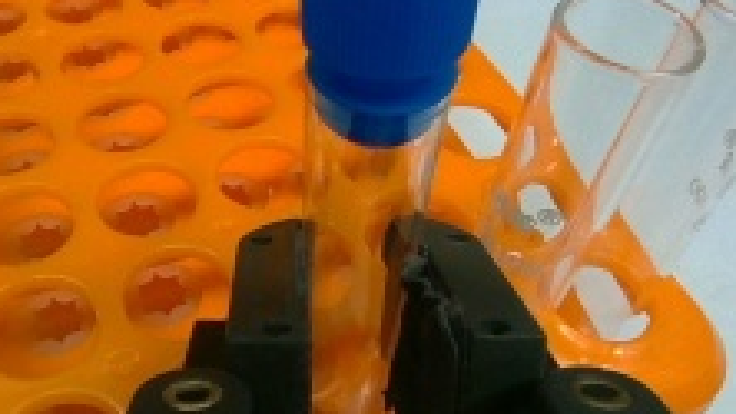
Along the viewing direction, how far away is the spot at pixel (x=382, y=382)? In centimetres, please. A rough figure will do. About 9 centimetres from the camera.
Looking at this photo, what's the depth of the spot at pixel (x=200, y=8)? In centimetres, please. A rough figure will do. It's 18 centimetres away.
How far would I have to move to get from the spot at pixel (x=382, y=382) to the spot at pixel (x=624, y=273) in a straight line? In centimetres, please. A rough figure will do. The distance is about 5 centimetres.
